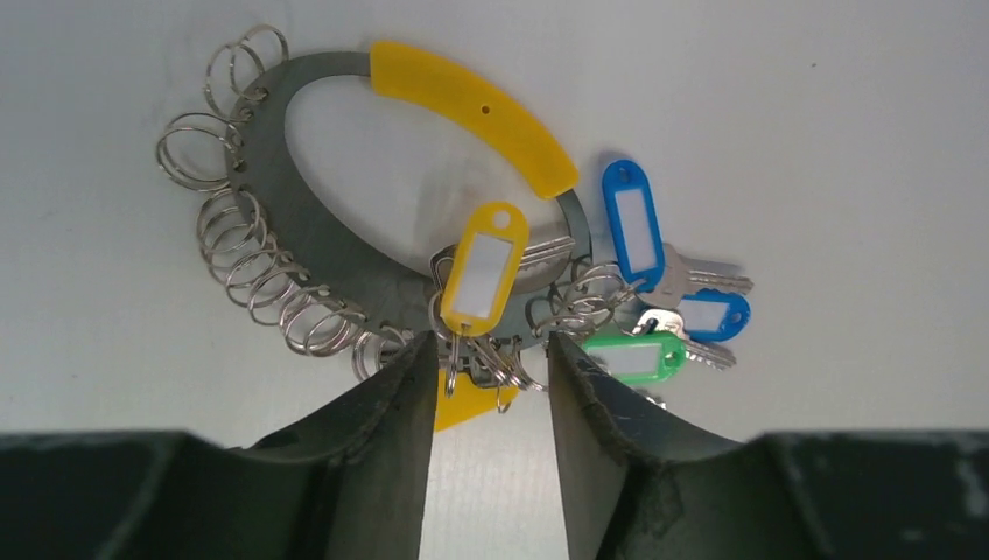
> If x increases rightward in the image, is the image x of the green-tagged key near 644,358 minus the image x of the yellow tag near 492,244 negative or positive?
positive
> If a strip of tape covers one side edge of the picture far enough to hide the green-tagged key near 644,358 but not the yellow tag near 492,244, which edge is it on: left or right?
right
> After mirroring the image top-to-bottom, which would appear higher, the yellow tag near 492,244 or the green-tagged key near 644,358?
the green-tagged key
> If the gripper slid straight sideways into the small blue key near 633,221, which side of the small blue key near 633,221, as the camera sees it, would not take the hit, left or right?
right
